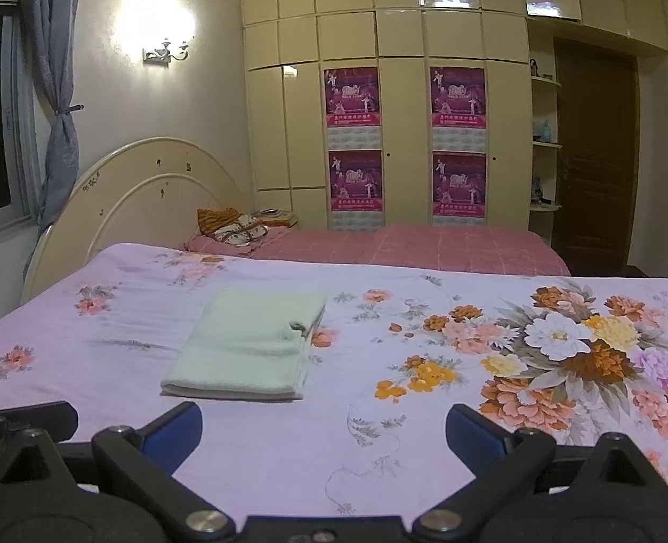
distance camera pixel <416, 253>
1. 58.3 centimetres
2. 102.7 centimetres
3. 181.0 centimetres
3. 181.0 centimetres
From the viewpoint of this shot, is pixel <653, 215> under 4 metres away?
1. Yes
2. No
1. Yes
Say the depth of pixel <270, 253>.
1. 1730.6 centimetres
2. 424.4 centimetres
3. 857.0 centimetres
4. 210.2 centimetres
4. 210.2 centimetres
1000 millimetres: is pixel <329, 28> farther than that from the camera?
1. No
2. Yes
2. Yes
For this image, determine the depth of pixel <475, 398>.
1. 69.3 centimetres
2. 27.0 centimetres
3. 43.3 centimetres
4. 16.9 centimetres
3. 43.3 centimetres
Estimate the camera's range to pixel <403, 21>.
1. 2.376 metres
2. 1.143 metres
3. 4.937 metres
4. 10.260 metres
1. 2.376 metres
